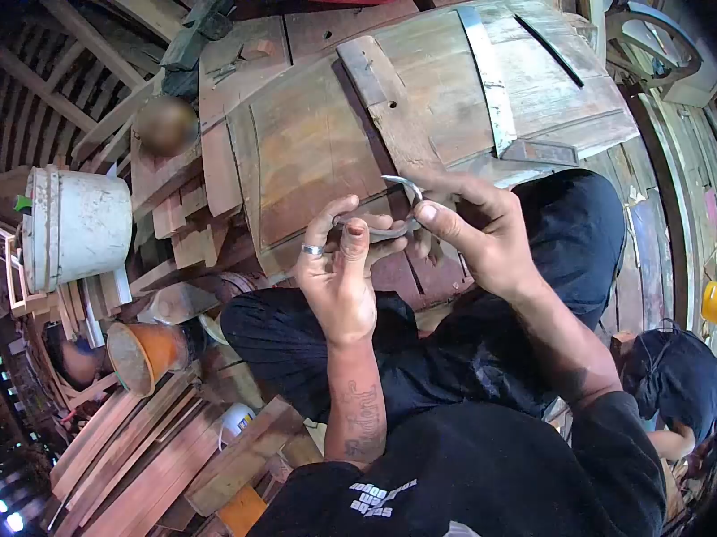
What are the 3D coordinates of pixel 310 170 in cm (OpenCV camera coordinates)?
(-5.6, -11.8, 31.4)

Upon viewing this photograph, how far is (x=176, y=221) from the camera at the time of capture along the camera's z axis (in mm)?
536

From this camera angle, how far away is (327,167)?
0.309 m

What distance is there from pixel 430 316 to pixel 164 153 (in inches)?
28.35

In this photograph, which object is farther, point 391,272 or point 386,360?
point 391,272

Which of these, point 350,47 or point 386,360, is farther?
point 386,360

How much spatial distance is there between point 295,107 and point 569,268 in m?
0.395

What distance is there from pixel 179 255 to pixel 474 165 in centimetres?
68.1

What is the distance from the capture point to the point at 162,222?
1.771ft

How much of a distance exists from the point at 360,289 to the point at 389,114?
19.1 cm

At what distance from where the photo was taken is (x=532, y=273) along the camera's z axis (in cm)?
21.2

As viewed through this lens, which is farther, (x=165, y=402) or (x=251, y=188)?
(x=165, y=402)

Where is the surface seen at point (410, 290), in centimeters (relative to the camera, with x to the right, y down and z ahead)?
(19.0, 8.1, 99.2)

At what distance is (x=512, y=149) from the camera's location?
252mm

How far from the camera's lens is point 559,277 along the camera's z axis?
0.877ft

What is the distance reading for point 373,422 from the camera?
0.309 metres

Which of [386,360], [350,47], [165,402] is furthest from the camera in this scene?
[165,402]

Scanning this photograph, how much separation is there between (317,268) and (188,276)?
0.768 meters

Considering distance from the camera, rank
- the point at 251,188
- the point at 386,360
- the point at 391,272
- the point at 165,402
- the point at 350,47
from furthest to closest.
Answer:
the point at 165,402, the point at 391,272, the point at 386,360, the point at 251,188, the point at 350,47

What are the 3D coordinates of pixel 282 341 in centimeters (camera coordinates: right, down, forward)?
(-13.1, 12.8, 45.6)

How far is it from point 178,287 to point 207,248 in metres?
0.201

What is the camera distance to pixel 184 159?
17.14 inches

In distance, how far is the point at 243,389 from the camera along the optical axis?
1252mm
